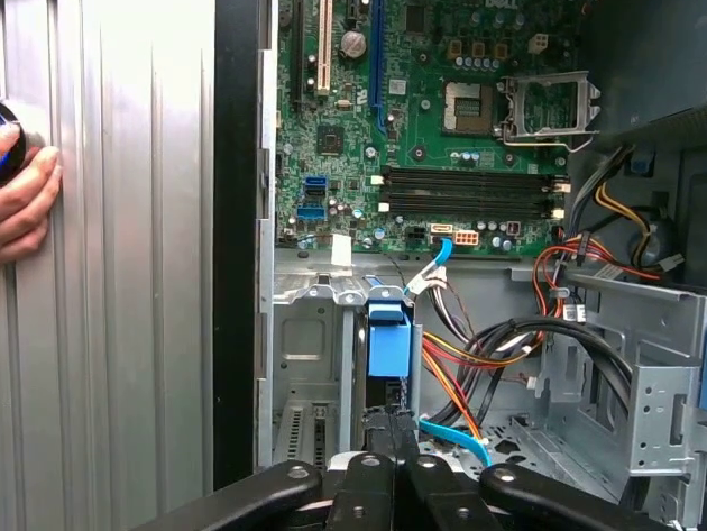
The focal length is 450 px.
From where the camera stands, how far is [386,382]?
0.232m

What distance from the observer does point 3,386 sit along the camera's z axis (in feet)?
1.188

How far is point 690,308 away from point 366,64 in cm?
27.5

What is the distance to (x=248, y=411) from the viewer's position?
8.15 inches

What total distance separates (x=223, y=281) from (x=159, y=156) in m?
0.215

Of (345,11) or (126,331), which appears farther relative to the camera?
(126,331)

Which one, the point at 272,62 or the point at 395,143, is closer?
the point at 272,62

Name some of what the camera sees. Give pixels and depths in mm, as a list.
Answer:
- grey metal disk (389, 342): 227 mm

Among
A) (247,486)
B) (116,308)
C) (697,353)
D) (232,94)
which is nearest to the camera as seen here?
(247,486)

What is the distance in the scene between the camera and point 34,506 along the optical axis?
37.2 cm

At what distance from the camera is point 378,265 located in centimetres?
37.4

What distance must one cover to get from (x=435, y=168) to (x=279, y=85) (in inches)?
5.51

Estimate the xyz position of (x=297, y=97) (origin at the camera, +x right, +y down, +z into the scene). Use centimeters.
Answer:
(-4.3, -13.0, 34.3)

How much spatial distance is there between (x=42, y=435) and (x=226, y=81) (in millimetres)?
352

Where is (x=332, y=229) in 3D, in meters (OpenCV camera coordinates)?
(-0.017, -0.029, 0.358)

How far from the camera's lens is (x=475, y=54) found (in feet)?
1.144

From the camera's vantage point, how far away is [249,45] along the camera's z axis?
19.4cm

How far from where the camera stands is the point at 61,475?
14.67 inches
